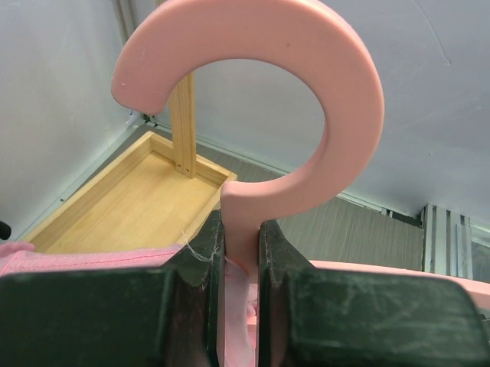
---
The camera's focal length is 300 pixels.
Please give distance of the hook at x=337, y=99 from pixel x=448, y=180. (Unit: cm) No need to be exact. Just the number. 66
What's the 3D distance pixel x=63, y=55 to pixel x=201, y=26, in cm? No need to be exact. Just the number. 58
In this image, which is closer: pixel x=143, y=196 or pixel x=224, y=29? pixel x=224, y=29
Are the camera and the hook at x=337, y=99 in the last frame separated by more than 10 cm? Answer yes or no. No.
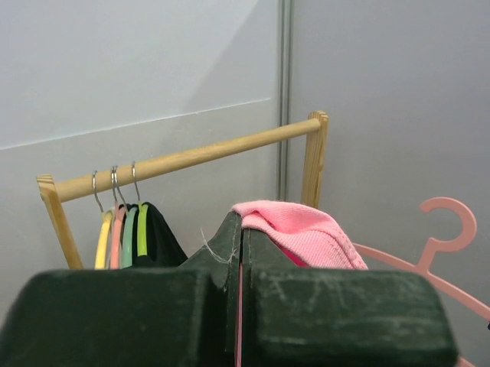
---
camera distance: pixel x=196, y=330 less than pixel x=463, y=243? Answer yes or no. Yes.
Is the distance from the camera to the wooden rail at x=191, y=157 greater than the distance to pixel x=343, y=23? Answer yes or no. No.
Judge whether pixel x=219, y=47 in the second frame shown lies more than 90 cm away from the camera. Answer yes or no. No.
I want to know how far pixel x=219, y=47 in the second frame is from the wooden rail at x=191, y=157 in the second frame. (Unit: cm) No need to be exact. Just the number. 37
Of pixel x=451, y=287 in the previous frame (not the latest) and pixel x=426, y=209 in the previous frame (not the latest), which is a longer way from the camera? pixel x=426, y=209 in the previous frame (not the latest)
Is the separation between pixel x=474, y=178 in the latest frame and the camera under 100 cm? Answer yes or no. Yes.
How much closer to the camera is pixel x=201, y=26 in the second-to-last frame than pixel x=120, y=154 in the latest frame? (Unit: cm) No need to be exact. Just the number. 57
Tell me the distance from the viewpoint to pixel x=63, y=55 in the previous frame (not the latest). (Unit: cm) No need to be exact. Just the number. 52
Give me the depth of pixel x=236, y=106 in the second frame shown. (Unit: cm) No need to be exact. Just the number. 80
